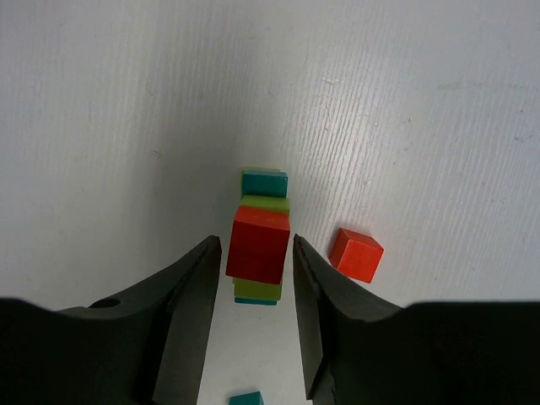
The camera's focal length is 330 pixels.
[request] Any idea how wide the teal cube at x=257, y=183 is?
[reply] ~12 millimeters
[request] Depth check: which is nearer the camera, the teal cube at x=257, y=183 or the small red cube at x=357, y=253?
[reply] the teal cube
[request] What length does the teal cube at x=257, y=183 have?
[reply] ~24 millimeters
